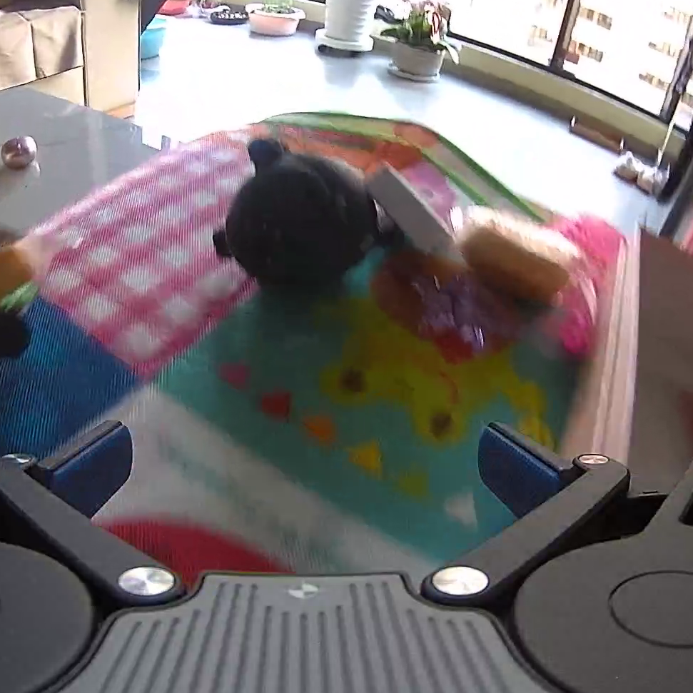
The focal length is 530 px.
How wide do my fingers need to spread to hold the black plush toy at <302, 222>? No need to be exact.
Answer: 3 inches.
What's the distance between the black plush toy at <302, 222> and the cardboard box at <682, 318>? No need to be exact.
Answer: 9 inches.
